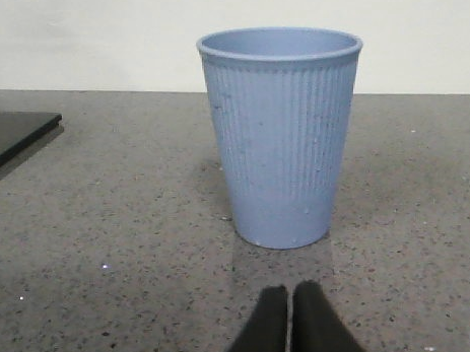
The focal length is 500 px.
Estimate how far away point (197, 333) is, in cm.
21.4
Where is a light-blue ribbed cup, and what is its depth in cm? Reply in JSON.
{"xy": [280, 82], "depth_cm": 21.9}
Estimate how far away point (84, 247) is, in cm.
27.5
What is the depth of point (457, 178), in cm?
36.0
